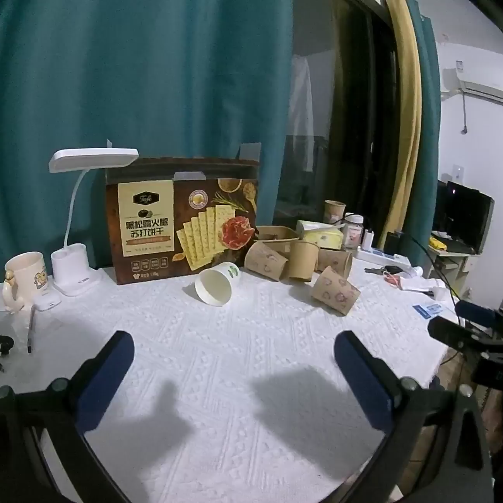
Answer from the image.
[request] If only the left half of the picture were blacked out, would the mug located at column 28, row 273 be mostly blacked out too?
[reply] yes
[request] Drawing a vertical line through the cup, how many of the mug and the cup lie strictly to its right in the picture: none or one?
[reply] none
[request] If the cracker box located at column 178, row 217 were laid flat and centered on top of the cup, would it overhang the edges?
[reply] yes
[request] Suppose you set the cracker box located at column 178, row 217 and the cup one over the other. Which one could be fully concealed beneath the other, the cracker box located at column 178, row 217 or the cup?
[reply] the cup
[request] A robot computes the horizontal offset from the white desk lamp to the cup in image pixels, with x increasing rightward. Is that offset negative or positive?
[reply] positive
